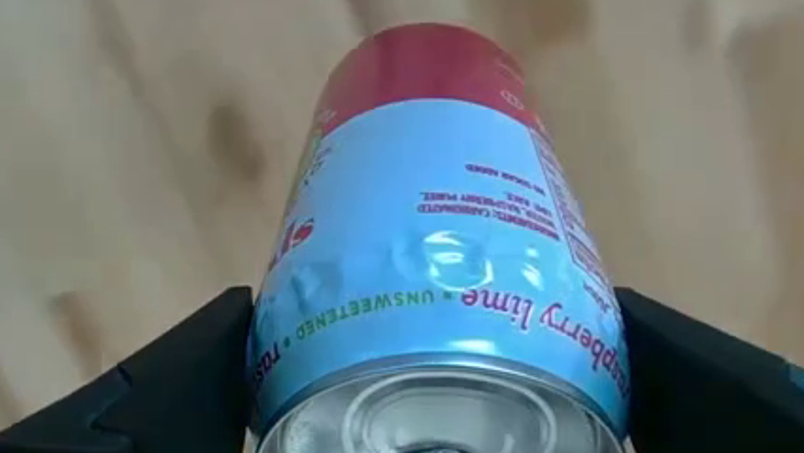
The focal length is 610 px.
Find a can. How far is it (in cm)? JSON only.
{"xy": [438, 365], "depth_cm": 7.6}
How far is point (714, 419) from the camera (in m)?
0.072
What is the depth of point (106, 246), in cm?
27.6
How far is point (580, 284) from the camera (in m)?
0.090
